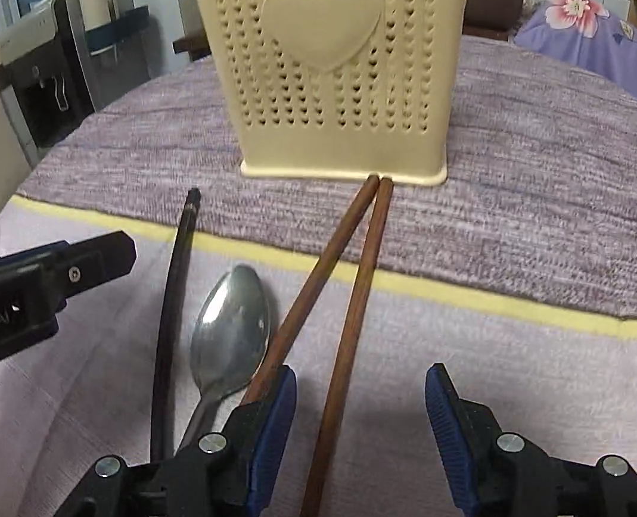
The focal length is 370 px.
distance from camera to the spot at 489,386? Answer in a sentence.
The spot at 489,386 appears at a camera distance of 4.8 inches.
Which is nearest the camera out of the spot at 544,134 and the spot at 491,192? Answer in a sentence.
Out of the spot at 544,134 and the spot at 491,192, closest to the camera is the spot at 491,192.
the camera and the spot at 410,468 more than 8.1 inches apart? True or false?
false
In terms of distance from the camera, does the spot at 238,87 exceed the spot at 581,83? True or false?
false
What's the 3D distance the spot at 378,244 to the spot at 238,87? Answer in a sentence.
As the crow flies, the spot at 378,244 to the spot at 238,87 is 4.7 inches.
